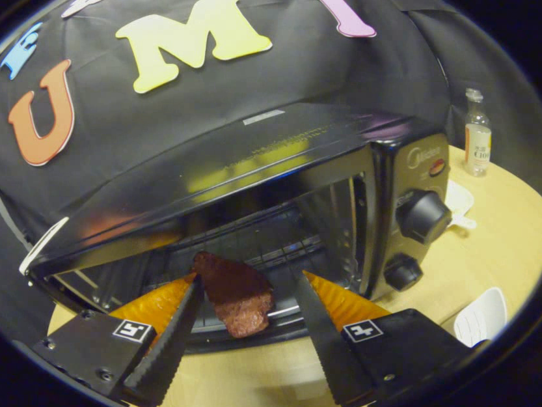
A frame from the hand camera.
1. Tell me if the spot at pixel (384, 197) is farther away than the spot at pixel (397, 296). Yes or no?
no
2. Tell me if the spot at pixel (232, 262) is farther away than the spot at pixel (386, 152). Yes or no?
yes
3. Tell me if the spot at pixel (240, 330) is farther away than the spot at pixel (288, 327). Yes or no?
no
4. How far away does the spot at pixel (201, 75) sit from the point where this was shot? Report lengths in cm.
39.1
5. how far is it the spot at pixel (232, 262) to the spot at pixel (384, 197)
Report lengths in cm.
15.5
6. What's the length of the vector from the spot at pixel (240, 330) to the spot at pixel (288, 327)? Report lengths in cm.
4.7
